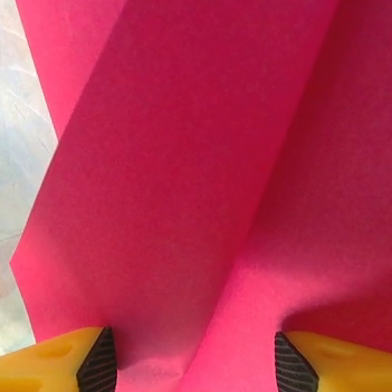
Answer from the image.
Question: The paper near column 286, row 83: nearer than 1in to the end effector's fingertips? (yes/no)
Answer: No

